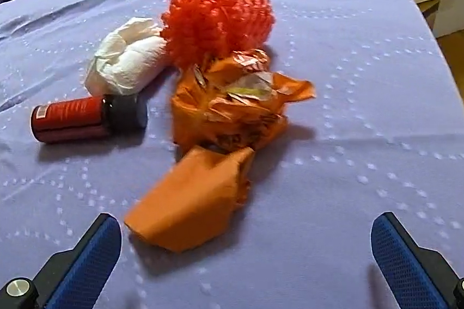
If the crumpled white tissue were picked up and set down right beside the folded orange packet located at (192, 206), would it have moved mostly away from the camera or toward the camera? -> toward the camera
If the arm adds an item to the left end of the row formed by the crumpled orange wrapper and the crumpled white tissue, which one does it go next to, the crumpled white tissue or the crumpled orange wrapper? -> the crumpled white tissue
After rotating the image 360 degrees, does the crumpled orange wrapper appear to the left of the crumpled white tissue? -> no
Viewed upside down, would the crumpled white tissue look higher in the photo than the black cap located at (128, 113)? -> no
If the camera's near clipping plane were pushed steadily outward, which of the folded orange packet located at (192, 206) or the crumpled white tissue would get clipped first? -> the folded orange packet
